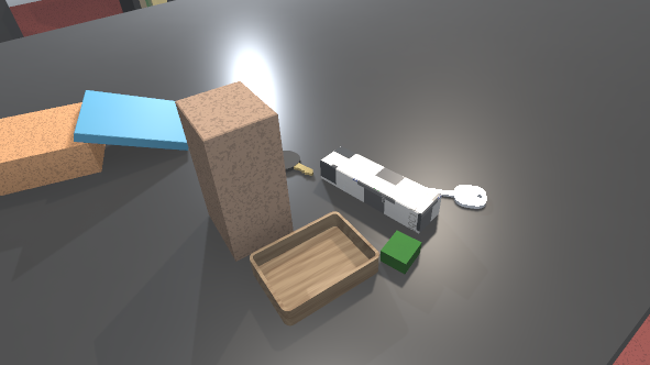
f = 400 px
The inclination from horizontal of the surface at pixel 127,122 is 22 deg.
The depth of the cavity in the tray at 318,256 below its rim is 1.4 centimeters.
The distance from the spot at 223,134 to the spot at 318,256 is 11.6 centimeters.
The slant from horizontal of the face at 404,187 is 0 deg.
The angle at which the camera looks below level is 41 deg.
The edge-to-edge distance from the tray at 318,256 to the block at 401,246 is 0.4 centimeters.
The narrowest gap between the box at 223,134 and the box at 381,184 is 5.3 centimeters.
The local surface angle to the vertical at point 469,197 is 90 deg.
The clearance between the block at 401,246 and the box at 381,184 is 1.5 centimeters.
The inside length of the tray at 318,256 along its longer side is 7.1 centimeters.
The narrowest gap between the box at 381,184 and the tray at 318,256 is 3.3 centimeters.
